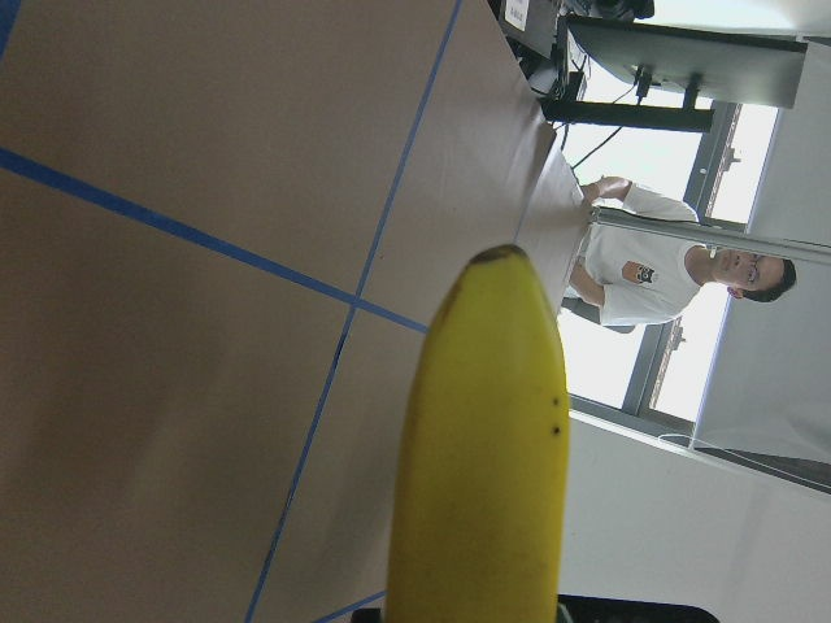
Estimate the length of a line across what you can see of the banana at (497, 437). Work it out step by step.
Physical span ~ 3.7 cm
Edge pixels: (404, 430), (567, 443)
Span in pixels = sqrt((567 - 404)**2 + (443 - 430)**2) = 164 px
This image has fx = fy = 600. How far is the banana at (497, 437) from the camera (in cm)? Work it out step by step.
Distance from the camera = focal length * physical span / span in pixels = 600 * 3.7 / 164 = 13.5 cm
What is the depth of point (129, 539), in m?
0.47
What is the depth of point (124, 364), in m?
0.43
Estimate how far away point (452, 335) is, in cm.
13.4
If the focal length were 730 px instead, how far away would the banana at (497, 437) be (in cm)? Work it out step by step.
Distance from the camera = focal length * physical span / span in pixels = 730 * 3.7 / 164 = 16.5 cm
